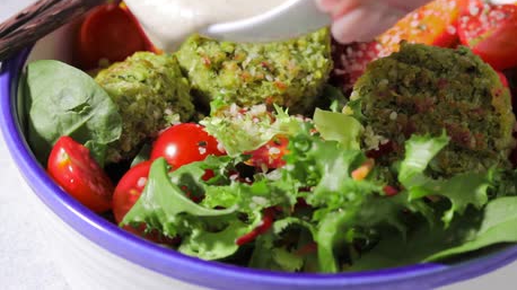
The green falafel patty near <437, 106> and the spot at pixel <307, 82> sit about 4.2 cm from each other.
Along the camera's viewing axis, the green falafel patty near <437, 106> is 42.9 cm out.
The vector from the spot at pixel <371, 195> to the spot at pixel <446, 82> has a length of 7.2 cm.
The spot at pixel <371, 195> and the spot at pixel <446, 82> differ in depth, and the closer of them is the spot at pixel <371, 195>.
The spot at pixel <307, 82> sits 44.0 cm from the camera.
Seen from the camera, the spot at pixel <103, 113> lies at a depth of 42.3 cm.
